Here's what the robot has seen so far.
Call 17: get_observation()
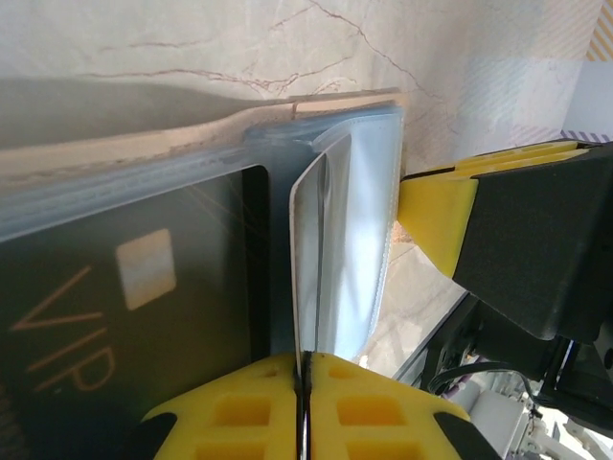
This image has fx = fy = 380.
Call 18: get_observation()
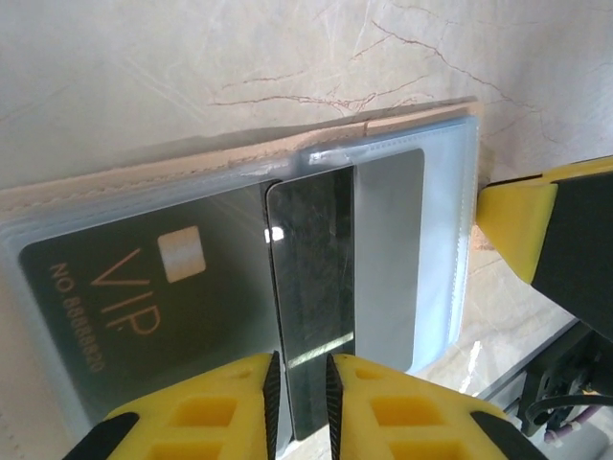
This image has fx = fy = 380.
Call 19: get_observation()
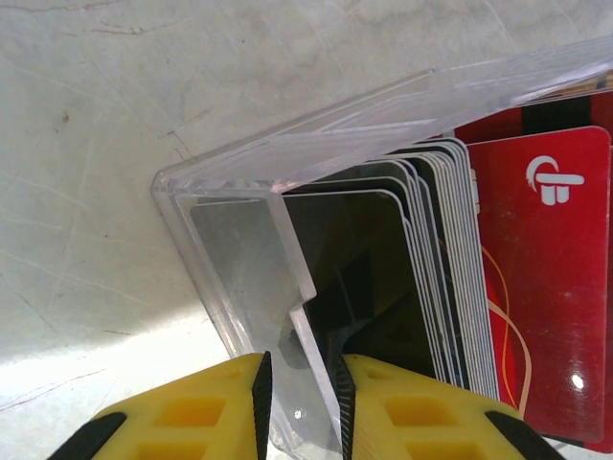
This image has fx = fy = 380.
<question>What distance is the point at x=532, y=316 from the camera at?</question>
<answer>The camera depth at the point at x=532, y=316 is 3.4 inches.</answer>
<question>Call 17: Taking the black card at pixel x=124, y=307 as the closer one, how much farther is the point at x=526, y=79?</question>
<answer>Relative to the camera, the point at x=526, y=79 is deeper than the black card at pixel x=124, y=307 by 7.4 inches.</answer>
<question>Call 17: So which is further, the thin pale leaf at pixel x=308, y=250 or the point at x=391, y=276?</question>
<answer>Of the thin pale leaf at pixel x=308, y=250 and the point at x=391, y=276, the one sitting further away is the point at x=391, y=276.</answer>
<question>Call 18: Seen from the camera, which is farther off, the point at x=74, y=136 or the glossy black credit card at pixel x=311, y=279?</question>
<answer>Between the point at x=74, y=136 and the glossy black credit card at pixel x=311, y=279, the object deeper in the scene is the glossy black credit card at pixel x=311, y=279.</answer>
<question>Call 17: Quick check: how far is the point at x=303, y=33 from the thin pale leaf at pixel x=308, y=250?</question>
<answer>The estimated distance from the thin pale leaf at pixel x=308, y=250 to the point at x=303, y=33 is 2.2 inches.</answer>
